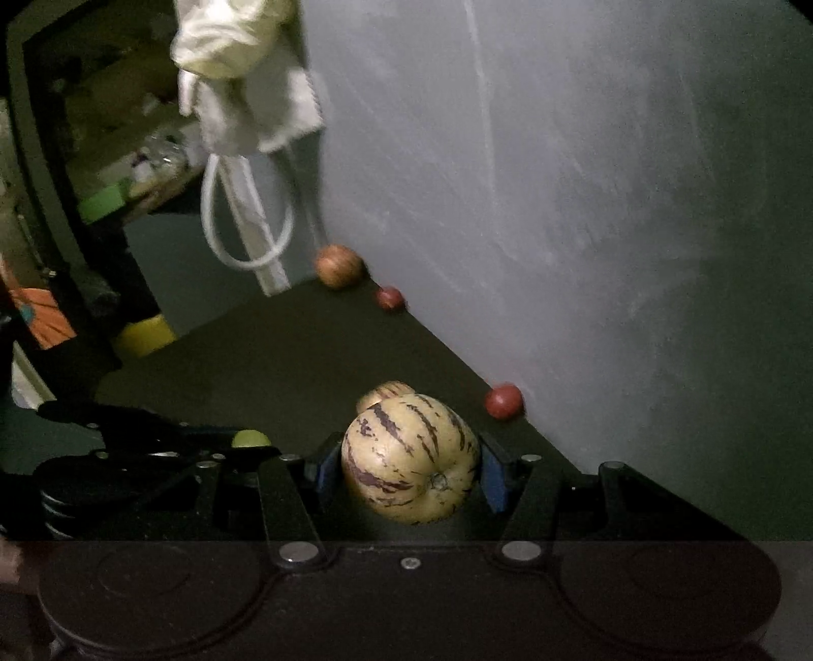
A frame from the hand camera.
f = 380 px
Input: Determine which object is narrower in real life: the striped melon at <410, 457> or the small red fruit at <503, 400>.
Output: The small red fruit
Input: to bring the small tan round fruit at <340, 267> to the small red fruit at <503, 400>, closer to camera or farther from camera?
Output: Closer
Input: Imagine the robot picked up the striped melon at <410, 457> and placed it at the small tan round fruit at <340, 267>. Would it have moved the object closer to the camera or farther from the camera?
Output: Farther
Input: Which side is the small red fruit at <503, 400> on compared to the small tan round fruit at <340, 267> in the image, right or left?
Output: Right
Input: if the fingers only open to 5 in, is the small tan round fruit at <340, 267> too wide for them? Reply YES or NO.
Output: NO
Input: To head to the small tan round fruit at <340, 267>, should the striped melon at <410, 457> move down or up in the image?
Output: Up
Input: Looking at the frame, which way is the small red fruit at <503, 400> from the small tan round fruit at <340, 267>, up or down?
Output: Down
